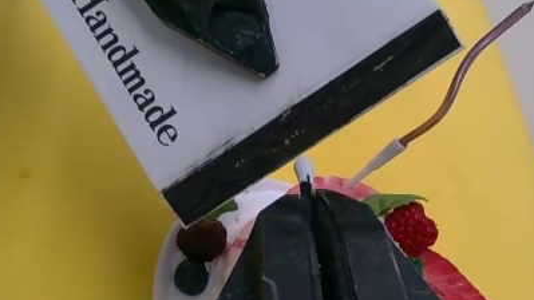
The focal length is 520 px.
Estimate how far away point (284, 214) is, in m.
0.084
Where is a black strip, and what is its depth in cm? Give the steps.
Position in the image: (430, 42)
Endpoints: (174, 209), (450, 28)
Size in pixels = √((450 − 174)² + (209 − 28)²) = 330 px
Physical size ≈ 8.2 cm
Depth = focal length × physical size / size in pixels = 520 × 8.2 / 330 = 12.9 cm
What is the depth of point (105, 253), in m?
0.211
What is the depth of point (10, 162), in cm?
20.7
